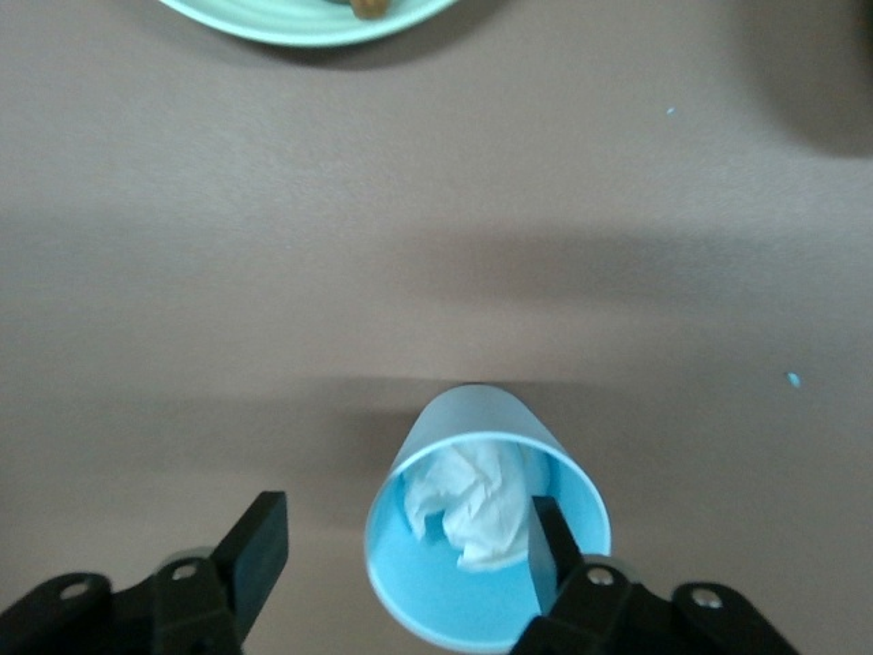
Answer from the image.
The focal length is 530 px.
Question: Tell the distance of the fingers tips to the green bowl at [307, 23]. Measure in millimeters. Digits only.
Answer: 185

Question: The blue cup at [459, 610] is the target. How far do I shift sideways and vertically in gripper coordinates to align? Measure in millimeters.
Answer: 17 to the right; 38 down

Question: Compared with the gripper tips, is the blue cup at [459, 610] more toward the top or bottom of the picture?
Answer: bottom

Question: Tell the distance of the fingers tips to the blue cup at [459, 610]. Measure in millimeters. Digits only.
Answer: 46

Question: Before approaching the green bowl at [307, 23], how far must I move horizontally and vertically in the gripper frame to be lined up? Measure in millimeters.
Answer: 40 to the left; 175 up

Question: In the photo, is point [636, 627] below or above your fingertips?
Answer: below

